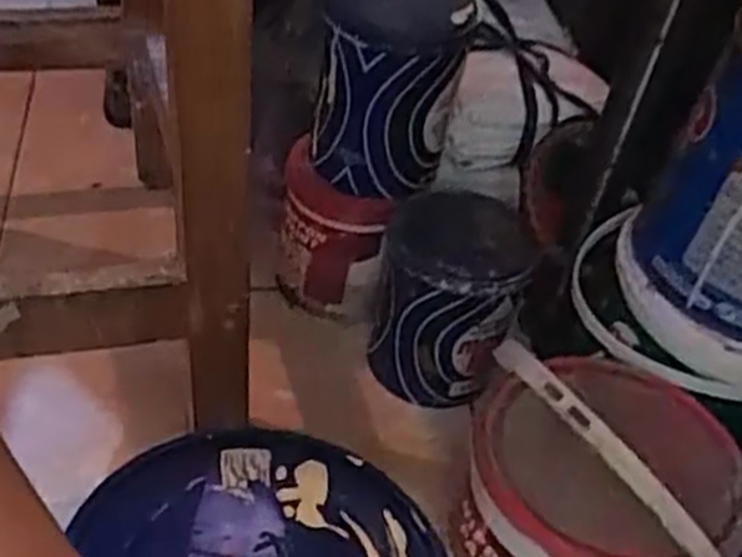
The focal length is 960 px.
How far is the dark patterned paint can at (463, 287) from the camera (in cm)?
74.8
